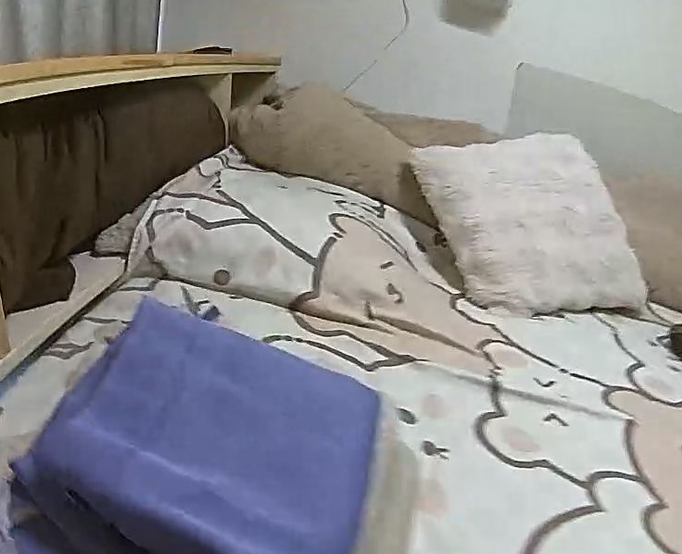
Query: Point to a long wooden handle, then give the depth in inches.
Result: This photo doesn't show any long wooden handle.
Query: Tell me the distance between the camera and the point at (136, 521). [inches]
Result: The point at (136, 521) appears at a camera distance of 9.1 inches.
Query: Can the camera see the white cushion right now?
Result: Yes
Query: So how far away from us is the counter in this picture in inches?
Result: No counter in view, so I can't say.
Query: Say how far the point at (81, 244) is from the point at (322, 129). [inches]
Result: The point at (81, 244) and the point at (322, 129) sit about 20.2 inches from each other.
